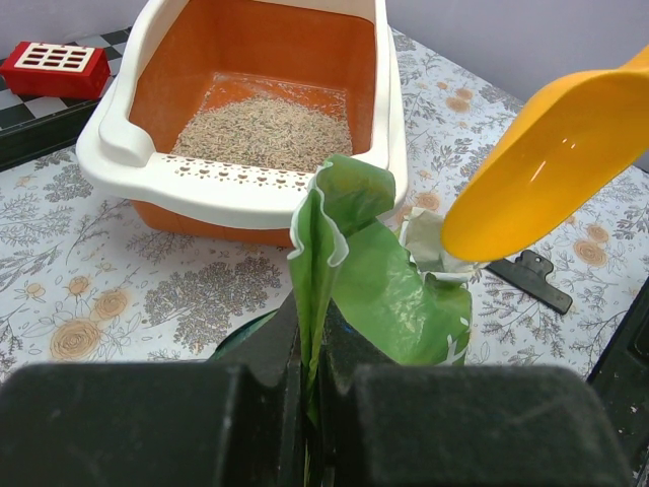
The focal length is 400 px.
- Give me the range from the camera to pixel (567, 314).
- Approximately 42.0 centimetres.
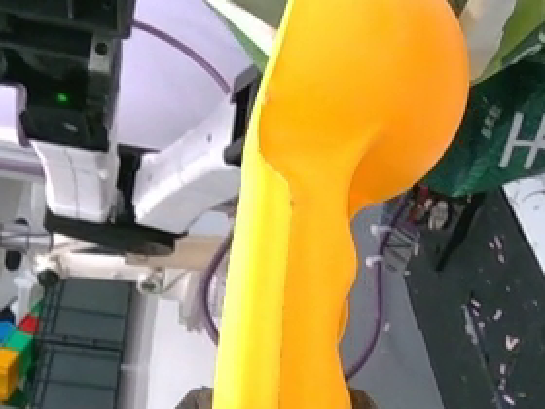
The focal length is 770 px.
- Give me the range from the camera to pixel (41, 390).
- Approximately 269.8 centimetres.
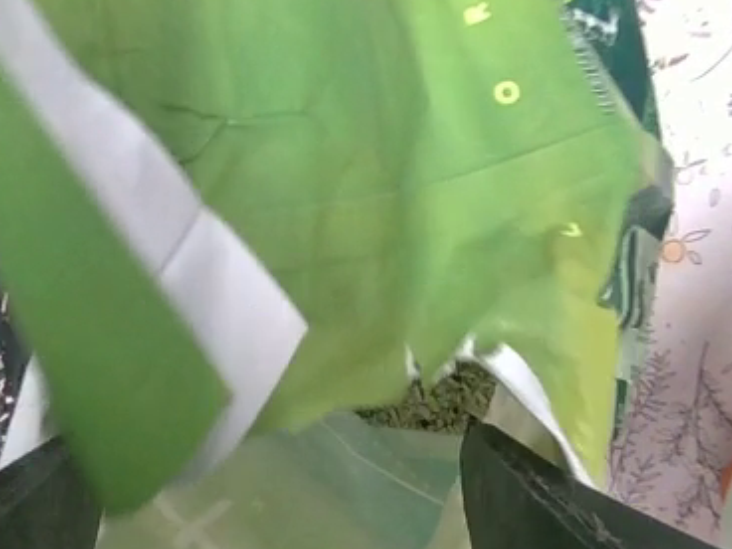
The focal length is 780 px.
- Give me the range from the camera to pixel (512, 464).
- Approximately 12.0 centimetres.
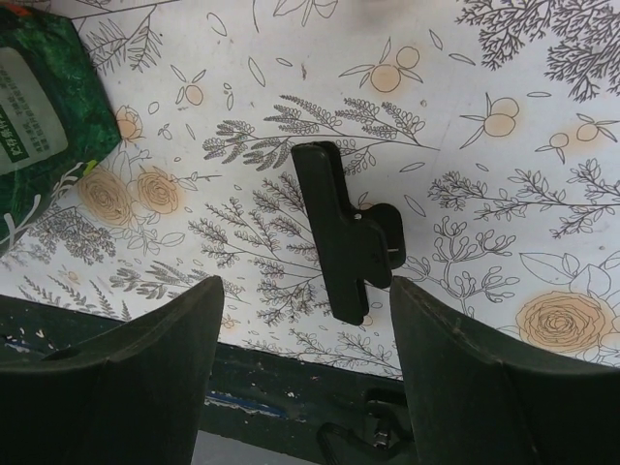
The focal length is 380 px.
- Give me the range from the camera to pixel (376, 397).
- Approximately 24.8 centimetres.
